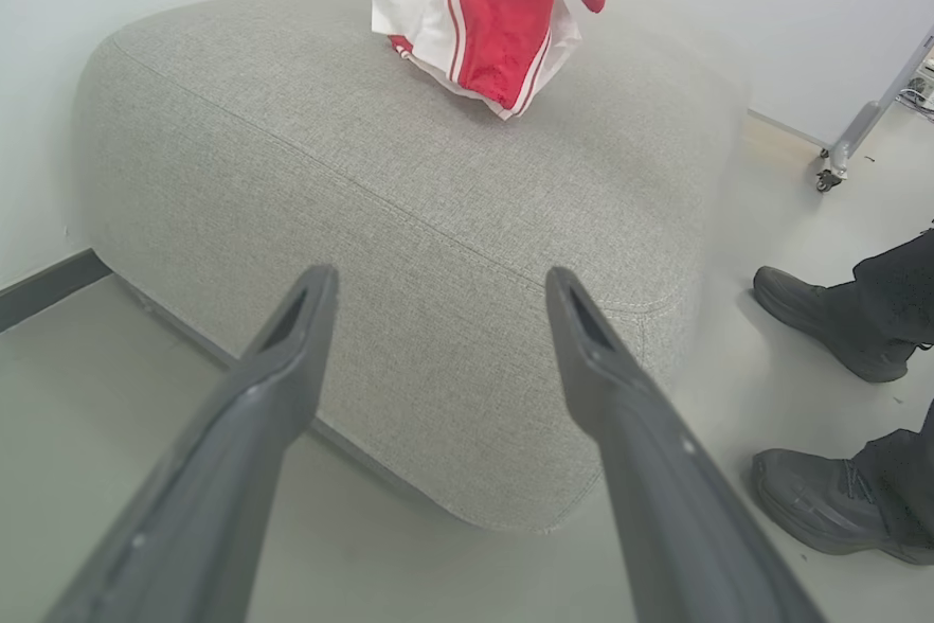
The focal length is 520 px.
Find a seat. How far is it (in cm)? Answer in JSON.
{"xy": [412, 211], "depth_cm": 34.6}
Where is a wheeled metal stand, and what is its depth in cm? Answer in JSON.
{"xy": [859, 124], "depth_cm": 148.0}
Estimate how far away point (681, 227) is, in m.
0.392
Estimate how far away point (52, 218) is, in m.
0.537
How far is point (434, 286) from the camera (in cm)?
33.9
